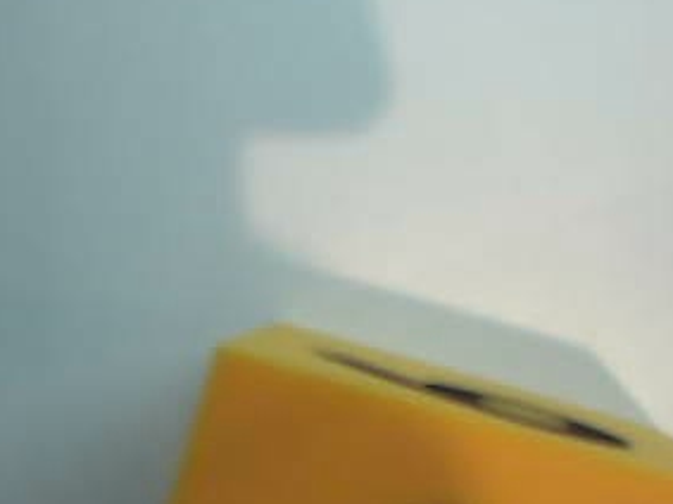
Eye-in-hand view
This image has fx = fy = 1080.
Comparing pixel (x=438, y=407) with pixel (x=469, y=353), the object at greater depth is pixel (x=469, y=353).
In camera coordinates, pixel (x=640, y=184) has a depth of 133 millimeters.
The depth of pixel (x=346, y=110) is 135 millimeters.
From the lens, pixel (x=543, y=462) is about 83 millimeters away.
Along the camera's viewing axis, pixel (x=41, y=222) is 137 millimeters out.
